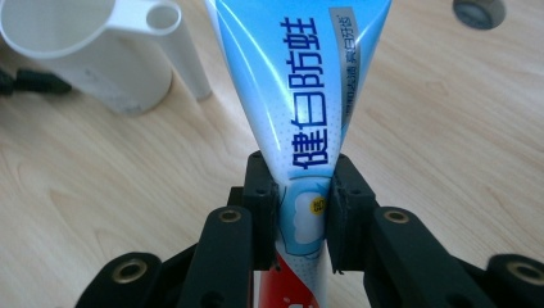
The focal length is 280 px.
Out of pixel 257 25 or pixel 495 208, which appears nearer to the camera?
pixel 257 25

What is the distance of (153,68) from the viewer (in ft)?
0.721

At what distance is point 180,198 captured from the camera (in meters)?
0.234

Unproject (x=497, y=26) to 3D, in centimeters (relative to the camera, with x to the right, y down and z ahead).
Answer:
(21.5, -12.2, 26.4)

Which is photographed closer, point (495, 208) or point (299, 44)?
point (299, 44)

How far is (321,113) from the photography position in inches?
3.07

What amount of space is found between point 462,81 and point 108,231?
33.5cm

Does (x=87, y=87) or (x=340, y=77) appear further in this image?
(x=87, y=87)

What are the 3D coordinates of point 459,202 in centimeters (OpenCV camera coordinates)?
(15.3, 3.9, 22.4)

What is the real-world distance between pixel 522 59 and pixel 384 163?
0.166 m

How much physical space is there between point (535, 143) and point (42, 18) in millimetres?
392

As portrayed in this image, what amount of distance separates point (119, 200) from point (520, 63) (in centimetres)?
37.7

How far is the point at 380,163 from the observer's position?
23.5cm

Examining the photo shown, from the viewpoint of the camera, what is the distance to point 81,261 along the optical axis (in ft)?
0.738

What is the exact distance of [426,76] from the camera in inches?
9.98

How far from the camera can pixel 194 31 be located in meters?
0.277

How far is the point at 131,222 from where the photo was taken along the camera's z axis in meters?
0.231

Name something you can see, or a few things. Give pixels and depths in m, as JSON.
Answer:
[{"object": "toothpaste tube", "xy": [302, 116], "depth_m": 0.077}]
